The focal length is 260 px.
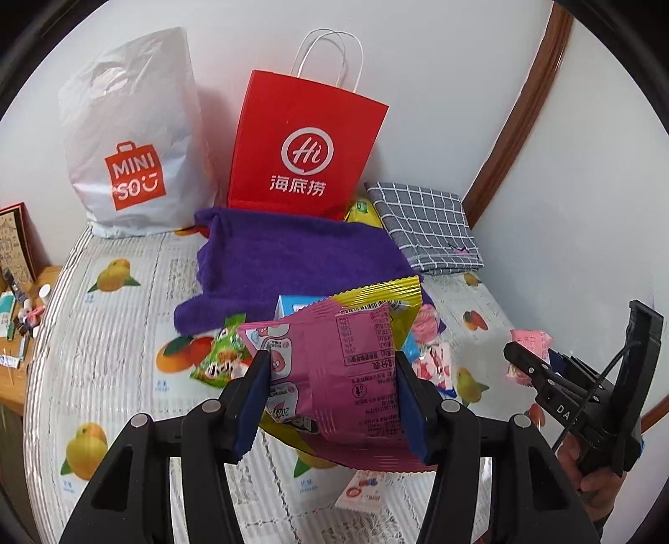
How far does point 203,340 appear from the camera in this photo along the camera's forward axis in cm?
26.1

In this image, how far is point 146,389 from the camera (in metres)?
0.20

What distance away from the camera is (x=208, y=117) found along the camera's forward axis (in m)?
0.34

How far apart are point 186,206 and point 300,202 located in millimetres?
197

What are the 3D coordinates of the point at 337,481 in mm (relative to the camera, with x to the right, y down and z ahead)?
(8, 182, 197)

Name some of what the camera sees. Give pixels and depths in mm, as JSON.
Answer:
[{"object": "magenta packet", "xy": [347, 377], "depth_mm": 95}, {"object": "worktop", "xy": [126, 335], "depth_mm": 224}, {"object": "yellow packet", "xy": [389, 293], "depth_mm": 125}]

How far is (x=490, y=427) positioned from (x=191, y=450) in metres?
0.09

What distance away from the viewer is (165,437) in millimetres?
59

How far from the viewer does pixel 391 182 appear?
58.5cm

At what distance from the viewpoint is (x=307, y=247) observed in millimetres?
438

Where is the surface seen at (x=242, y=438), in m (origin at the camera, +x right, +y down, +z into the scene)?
(-0.027, 0.045, 0.066)

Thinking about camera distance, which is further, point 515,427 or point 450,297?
point 450,297

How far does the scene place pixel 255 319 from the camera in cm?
28.6

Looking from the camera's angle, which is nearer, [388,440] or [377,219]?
[388,440]

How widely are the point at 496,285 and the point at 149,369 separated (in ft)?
2.76

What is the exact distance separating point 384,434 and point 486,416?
32.5cm

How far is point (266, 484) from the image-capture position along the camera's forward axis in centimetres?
17.8

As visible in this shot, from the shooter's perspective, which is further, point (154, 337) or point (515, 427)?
point (154, 337)
